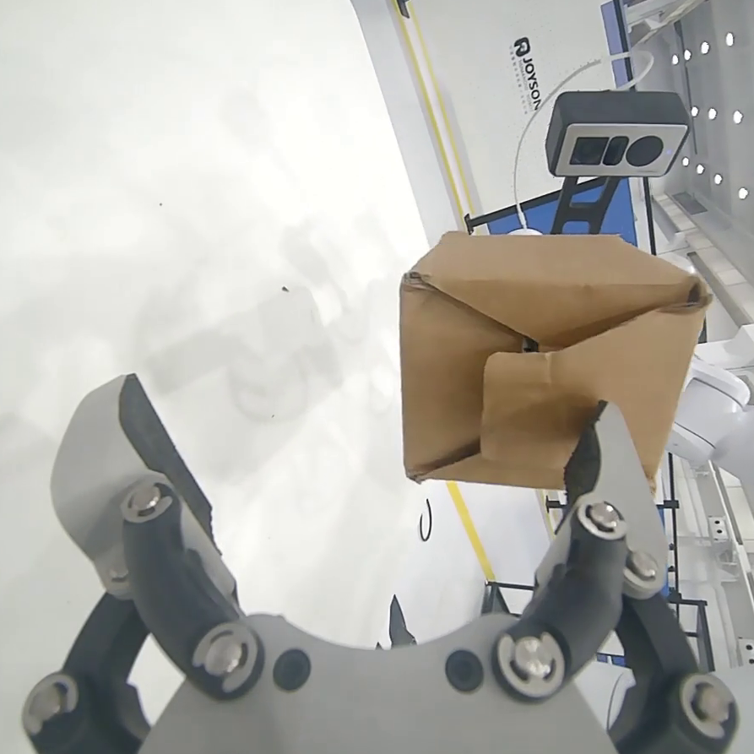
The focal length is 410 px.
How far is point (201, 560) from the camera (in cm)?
7.4
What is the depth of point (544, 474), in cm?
14.1
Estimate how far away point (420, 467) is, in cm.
15.4
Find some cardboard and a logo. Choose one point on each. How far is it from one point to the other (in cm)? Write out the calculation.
Cardboard: pixel (492, 407), depth ~ 12.8 cm
Logo: pixel (522, 48), depth ~ 222.3 cm
Gap across the image ~ 209.0 cm
Depth gap = 222.3 - 12.8 = 209.5 cm
Straight-line distance = sqrt(gap across the image**2 + depth gap**2) = sqrt(209.0**2 + 209.5**2) = 295.9 cm
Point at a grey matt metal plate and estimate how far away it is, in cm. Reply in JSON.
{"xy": [376, 739], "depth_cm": 5.1}
